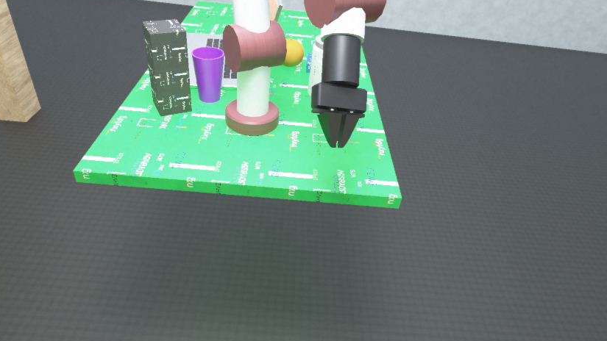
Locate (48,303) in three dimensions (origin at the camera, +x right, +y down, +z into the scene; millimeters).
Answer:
(-799, 419, 1302)

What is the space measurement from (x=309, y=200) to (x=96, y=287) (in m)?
0.962

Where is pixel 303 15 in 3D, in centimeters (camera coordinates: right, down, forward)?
(0.0, -58.1, 155.1)

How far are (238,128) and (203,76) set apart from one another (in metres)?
0.159

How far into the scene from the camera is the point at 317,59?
0.975 meters

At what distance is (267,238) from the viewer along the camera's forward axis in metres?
1.608

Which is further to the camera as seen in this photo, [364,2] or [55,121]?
[55,121]

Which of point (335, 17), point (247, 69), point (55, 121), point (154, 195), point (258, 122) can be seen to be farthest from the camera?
point (55, 121)

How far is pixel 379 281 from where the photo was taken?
149.8 cm

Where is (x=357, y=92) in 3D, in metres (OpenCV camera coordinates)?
(0.084, -0.122, 0.650)

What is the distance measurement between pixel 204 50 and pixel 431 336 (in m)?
1.109

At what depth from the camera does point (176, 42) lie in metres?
0.829

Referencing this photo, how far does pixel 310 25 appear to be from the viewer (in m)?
1.475

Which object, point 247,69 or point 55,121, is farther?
point 55,121

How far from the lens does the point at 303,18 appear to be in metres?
1.531

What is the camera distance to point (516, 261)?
5.387 ft

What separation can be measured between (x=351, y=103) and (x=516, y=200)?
1.614 m

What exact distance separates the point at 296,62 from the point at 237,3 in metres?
0.404

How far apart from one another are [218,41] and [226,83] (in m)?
0.273

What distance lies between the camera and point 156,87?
2.849 ft

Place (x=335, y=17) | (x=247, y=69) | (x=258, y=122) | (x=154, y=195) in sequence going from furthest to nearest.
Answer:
(x=154, y=195)
(x=258, y=122)
(x=247, y=69)
(x=335, y=17)

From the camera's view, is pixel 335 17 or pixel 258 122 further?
pixel 258 122

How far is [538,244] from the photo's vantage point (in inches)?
68.20
